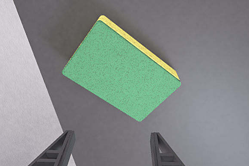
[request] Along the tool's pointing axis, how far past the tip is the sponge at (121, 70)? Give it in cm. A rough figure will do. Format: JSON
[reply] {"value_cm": 8}
